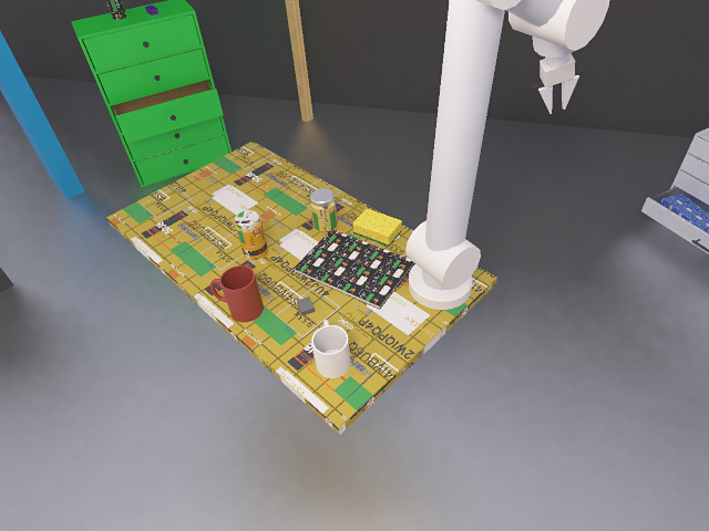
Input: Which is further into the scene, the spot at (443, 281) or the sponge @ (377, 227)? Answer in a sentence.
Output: I'd go with the sponge @ (377, 227).
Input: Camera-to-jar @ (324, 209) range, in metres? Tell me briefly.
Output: Roughly 1.29 metres.
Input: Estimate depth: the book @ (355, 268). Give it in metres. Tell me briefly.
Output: Depth: 1.23 metres.
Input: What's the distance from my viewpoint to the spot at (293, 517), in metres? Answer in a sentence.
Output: The camera is 1.59 metres from the spot at (293, 517).
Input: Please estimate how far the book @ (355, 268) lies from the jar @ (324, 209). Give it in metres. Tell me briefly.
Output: About 0.18 metres apart.
